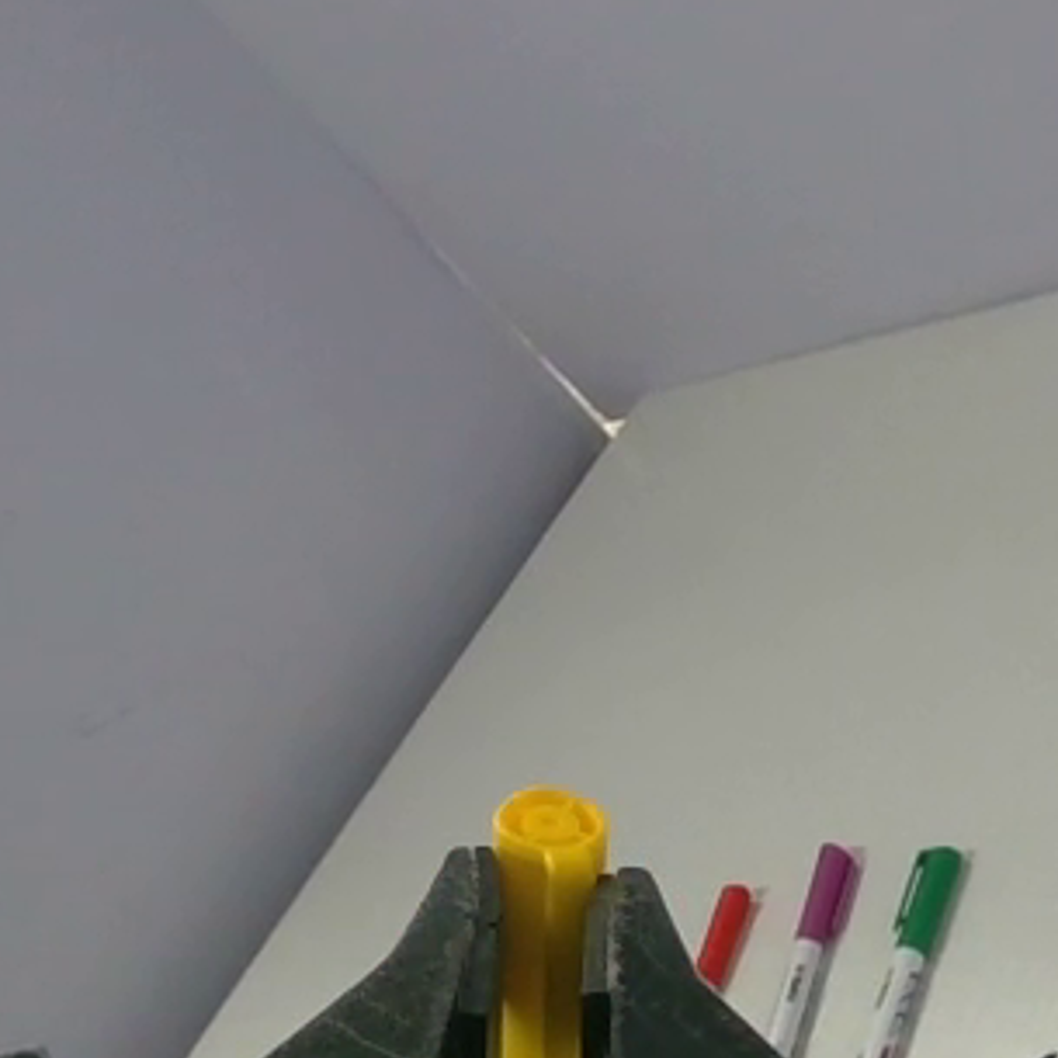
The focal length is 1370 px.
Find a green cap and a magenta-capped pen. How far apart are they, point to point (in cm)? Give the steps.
Green cap: pixel (938, 872), depth ≈ 47.1 cm
Magenta-capped pen: pixel (830, 872), depth ≈ 50.4 cm
Gap across the image ≈ 3.2 cm
Depth gap = 50.4 − 47.1 = 3.3 cm
Straight-line distance = √(gap across the image² + depth gap²) = √(3.2² + 3.3²) = 4.6 cm
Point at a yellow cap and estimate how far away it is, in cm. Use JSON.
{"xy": [546, 830], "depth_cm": 14.0}
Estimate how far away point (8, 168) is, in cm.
74.0
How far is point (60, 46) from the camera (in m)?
0.755
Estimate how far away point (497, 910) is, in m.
0.133
